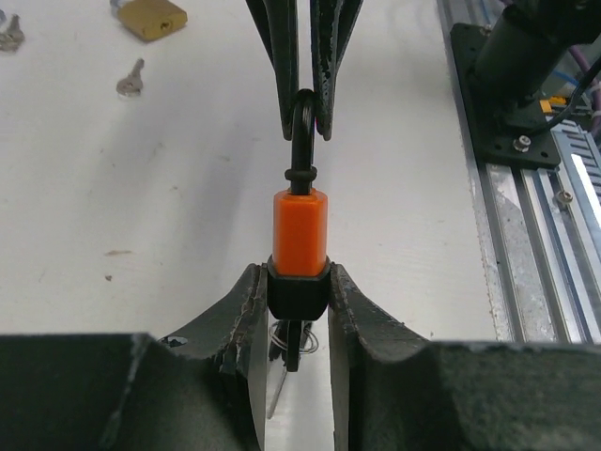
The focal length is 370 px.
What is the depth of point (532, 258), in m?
0.255
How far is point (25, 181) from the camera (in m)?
0.239
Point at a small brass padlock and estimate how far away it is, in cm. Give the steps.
Position in the image: (151, 19)
Endpoints: (120, 20), (186, 20)
Span in the image = 186 - 120 = 66 px
Physical span: about 5.7 cm
Depth = focal length * physical span / span in the image = 370 * 5.7 / 66 = 32.0 cm
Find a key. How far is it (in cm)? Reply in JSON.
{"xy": [130, 86], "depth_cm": 29.6}
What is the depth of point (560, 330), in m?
0.229
